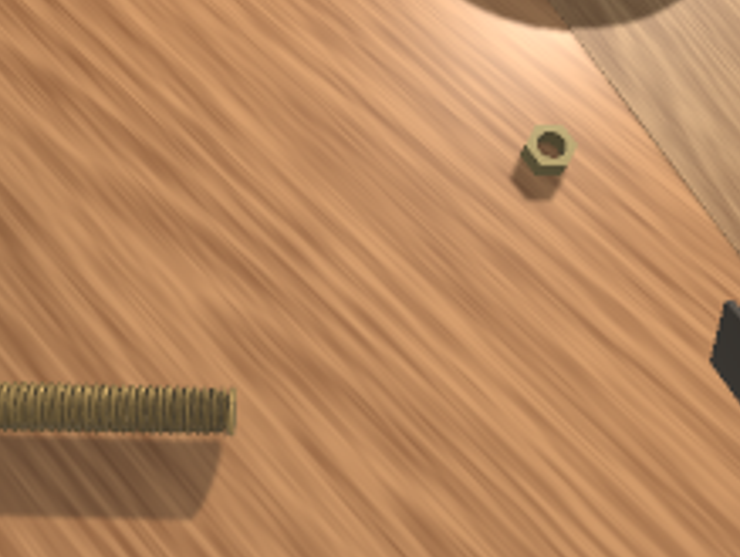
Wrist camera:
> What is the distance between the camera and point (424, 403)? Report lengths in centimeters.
about 21.8 centimeters
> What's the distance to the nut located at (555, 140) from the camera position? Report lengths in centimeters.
about 24.2 centimeters
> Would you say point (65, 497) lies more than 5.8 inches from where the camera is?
yes
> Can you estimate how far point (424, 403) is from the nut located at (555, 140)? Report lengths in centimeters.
about 8.5 centimeters
